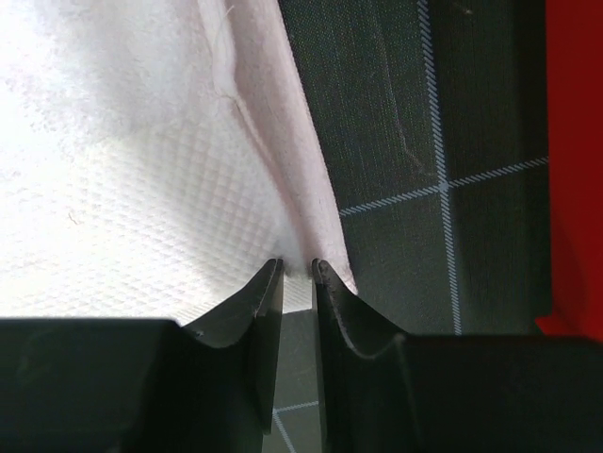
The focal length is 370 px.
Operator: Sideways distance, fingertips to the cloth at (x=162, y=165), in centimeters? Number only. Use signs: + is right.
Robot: -5.1
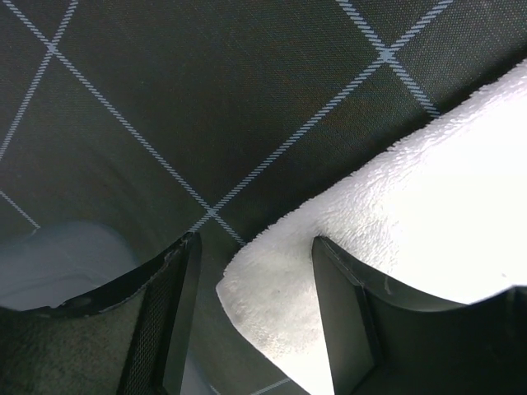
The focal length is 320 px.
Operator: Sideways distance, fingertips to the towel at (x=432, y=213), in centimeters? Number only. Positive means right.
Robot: 7.2
